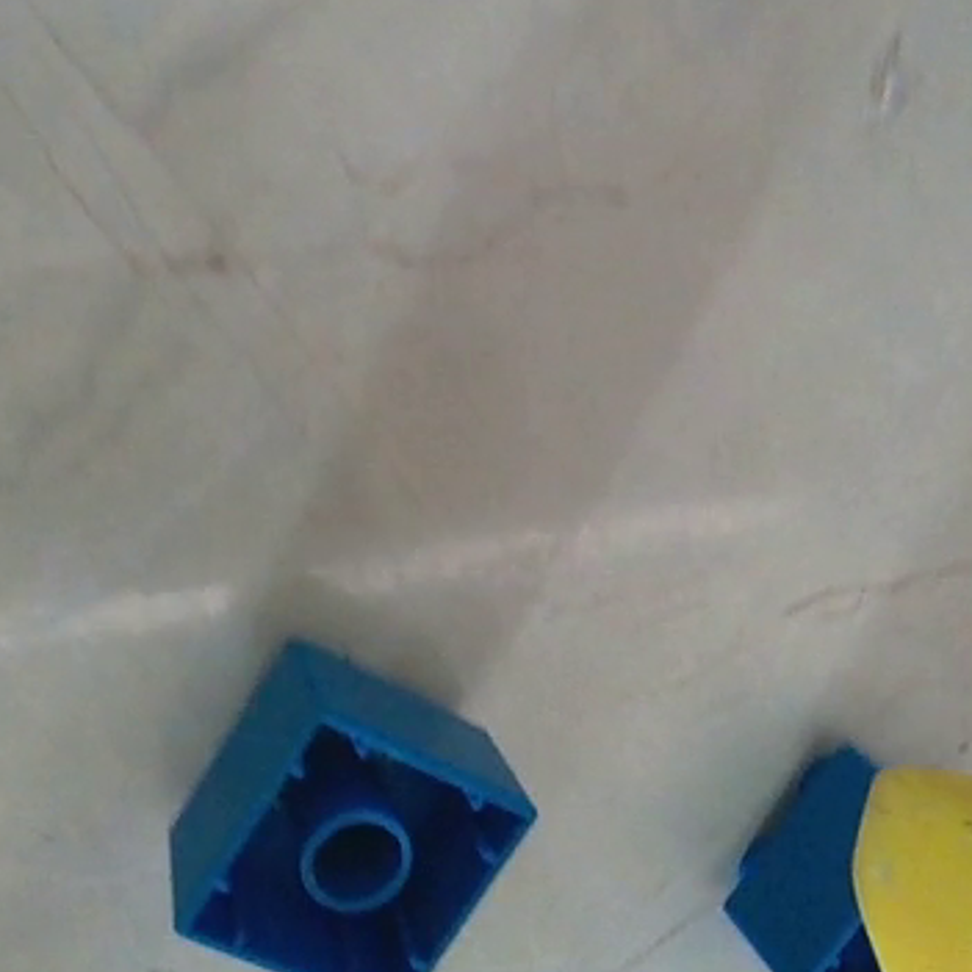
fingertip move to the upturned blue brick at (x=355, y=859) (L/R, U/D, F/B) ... 0.2cm left; 3.4cm down; 2.8cm forward
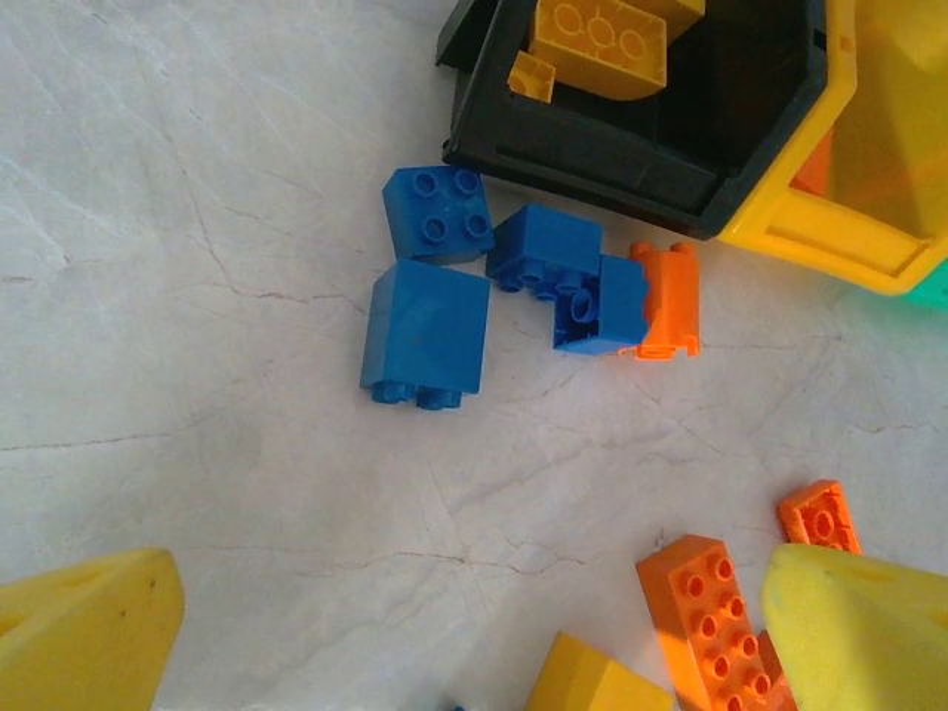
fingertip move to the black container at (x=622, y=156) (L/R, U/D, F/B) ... 5.5cm right; 4.6cm up; 14.7cm forward
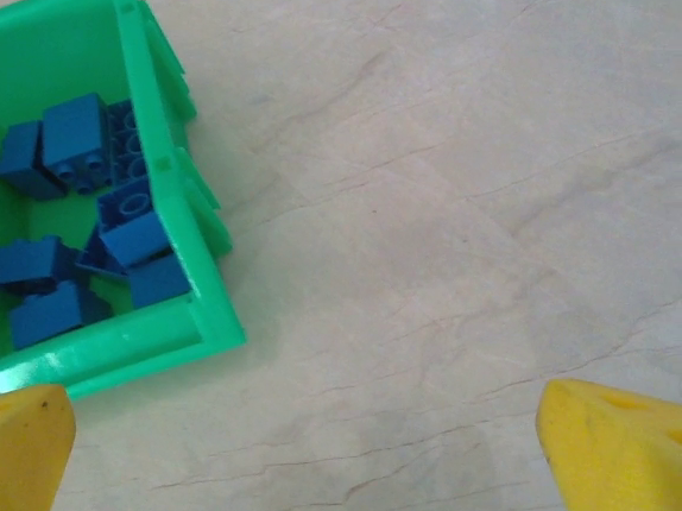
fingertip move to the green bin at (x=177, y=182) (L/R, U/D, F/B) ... 4.3cm left; 1.5cm up; 8.6cm forward
